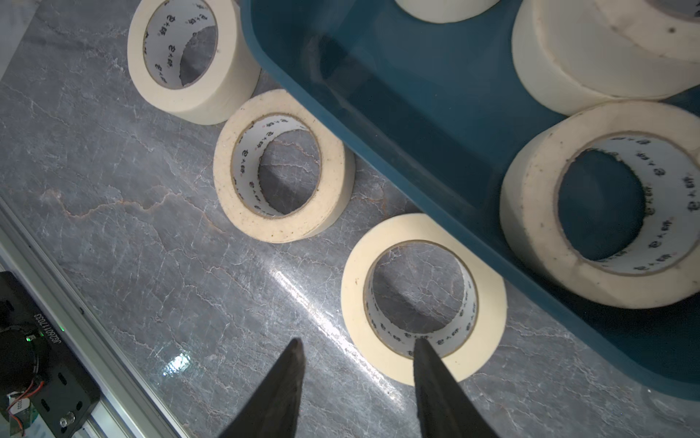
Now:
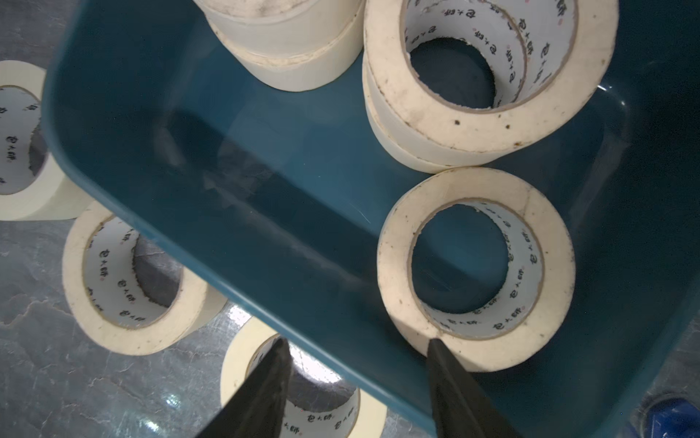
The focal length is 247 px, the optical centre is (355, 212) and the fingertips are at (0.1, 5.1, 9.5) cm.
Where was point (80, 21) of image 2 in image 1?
out of view
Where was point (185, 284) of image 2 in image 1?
[321, 185]
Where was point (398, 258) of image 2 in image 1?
[547, 182]
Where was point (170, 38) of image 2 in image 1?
out of view
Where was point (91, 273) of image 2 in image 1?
[236, 167]
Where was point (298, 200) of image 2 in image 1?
[424, 128]
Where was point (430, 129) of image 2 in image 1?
[639, 35]
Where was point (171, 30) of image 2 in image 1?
out of view
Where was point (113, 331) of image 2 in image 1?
[251, 218]
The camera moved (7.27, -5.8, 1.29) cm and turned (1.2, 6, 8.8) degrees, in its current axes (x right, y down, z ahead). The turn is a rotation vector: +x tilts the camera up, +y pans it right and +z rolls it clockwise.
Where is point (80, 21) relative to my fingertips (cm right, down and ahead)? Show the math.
In image 1: out of view, so can't triangulate
Estimated depth ≈ 14.4 cm
Right of the camera ≈ -16.1 cm
Down from the camera ≈ -10.4 cm
From the fingertips = (right, down, depth) − fingertips = (-16.1, -10.4, 14.4) − (0.1, 5.1, 9.5) = (-16.2, -15.5, 4.9) cm
Is that point where the fingertips would close? no
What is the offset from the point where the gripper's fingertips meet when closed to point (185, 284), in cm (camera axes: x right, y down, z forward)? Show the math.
In image 1: (321, 185)
Lens distortion: small
With the camera's turn undone = (321, 185) rotated by (-1.2, -6, -8.8) degrees = (291, 197)
Disparity in x = 291 − 185 = 106 px
Pixels from centre = 291 − 355 = -64 px
Depth = (focal length × move right − pixels from centre × move ahead) / disparity = (247 × 7.27 − (-64) × 1.29) / 106 = (1795.69 − (-82.56)) / 106 = 1878.25 / 106 = 17.7 cm
Right of the camera ≈ -12.3 cm
Down from the camera ≈ 4.8 cm
From the fingertips = (right, down, depth) − fingertips = (-12.3, 4.8, 17.7) − (0.1, 5.1, 9.5) = (-12.4, -0.3, 8.2) cm
Is that point where the fingertips would close? no
